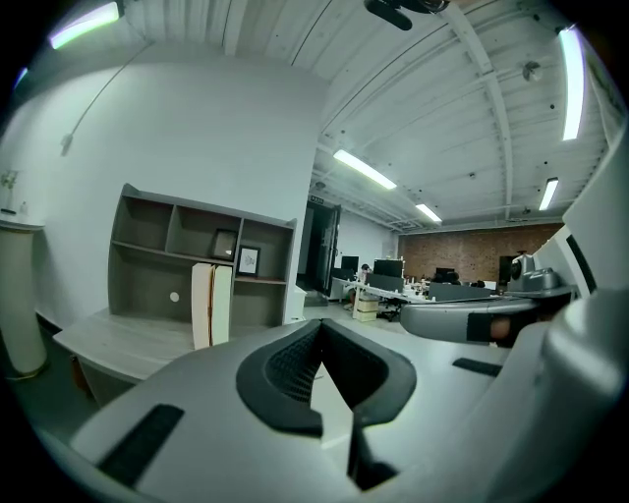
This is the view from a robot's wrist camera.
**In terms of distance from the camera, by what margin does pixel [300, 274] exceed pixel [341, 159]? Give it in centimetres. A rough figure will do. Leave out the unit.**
236

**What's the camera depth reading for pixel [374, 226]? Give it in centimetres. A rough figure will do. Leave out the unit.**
462

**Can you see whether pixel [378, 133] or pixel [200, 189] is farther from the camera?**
pixel [378, 133]

